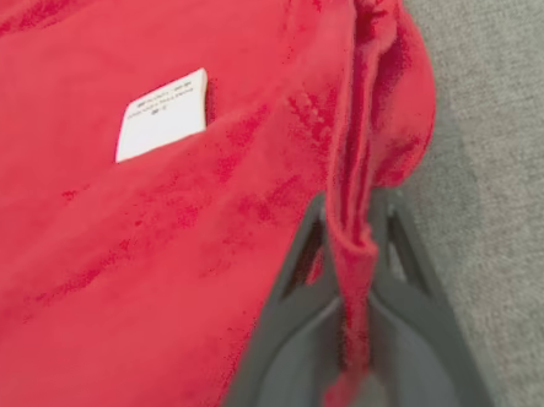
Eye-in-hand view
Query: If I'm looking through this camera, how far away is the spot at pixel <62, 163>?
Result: approximately 0.172m
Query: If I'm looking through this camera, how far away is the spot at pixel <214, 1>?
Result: approximately 0.200m
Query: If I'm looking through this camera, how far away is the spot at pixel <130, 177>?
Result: approximately 0.153m
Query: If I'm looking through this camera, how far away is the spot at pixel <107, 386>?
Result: approximately 0.124m
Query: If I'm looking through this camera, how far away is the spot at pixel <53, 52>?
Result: approximately 0.211m
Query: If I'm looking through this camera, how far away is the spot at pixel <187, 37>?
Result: approximately 0.192m
